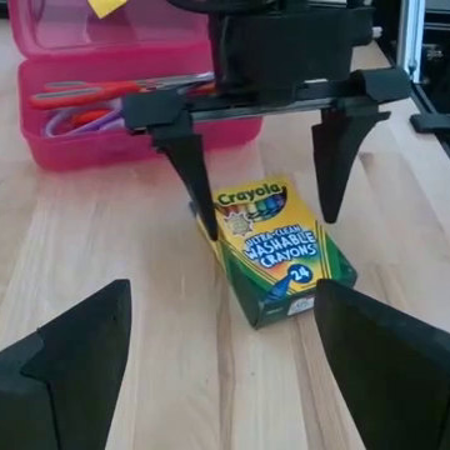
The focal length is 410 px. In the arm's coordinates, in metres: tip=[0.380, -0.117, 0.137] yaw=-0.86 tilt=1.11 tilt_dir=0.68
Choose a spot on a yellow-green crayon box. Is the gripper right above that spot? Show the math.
Yellow-green crayon box: at (276, 250)
Going straight down, the gripper lands at: (189, 449)
Gap right in the picture ≈ 0.055 m
Gap up in the picture ≈ 0.113 m
Picture right, in the arm's axes = (cos(yaw), sin(yaw)) = (cos(-0.86), sin(-0.86)) = (0.652, -0.758)
Picture up, in the arm's axes = (-sin(yaw), cos(yaw)) = (0.758, 0.652)
Move = gap right · picture right + gap up · picture up = 0.055 · (0.652, -0.758) + 0.113 · (0.758, 0.652) = (0.122, 0.032) m
Goal = tip + move = (0.380, -0.117) + (0.122, 0.032) = (0.502, -0.085) m
Length of the move = √(0.122² + 0.032²) = 0.126 m
Lined up (within 0.02 m)? 0.126 ≥ 0.02, so no
